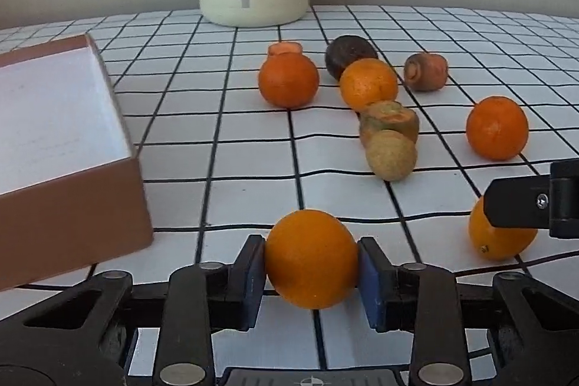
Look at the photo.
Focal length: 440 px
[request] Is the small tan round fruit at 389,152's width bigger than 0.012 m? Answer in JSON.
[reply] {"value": true}
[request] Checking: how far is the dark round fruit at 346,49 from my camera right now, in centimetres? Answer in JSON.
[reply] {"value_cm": 33.4}
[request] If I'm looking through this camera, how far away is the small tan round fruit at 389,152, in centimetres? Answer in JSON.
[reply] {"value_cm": 21.9}
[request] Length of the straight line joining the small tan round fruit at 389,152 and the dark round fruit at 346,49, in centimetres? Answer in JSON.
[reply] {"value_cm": 13.8}
